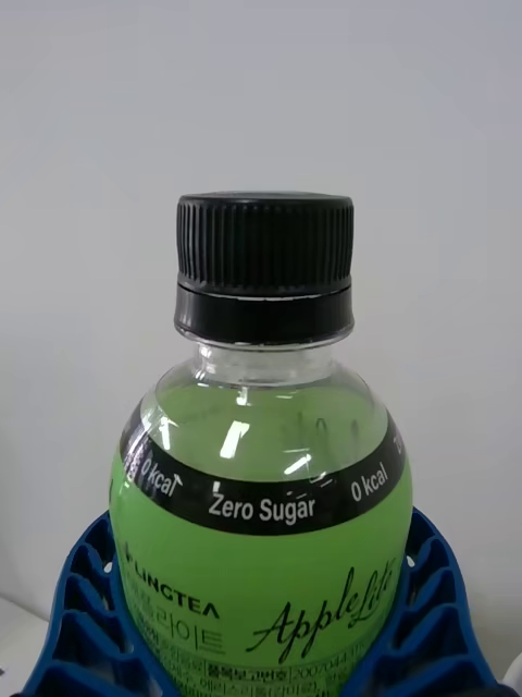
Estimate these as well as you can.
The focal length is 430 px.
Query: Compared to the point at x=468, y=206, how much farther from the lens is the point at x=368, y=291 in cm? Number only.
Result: 4.0
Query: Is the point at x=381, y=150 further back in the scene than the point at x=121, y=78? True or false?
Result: False
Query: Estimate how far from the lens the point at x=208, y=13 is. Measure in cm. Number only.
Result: 31.5
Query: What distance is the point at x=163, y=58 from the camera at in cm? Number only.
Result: 33.6
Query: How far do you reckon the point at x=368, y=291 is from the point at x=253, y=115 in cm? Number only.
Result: 15.4
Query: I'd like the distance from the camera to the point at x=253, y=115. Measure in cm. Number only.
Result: 31.1
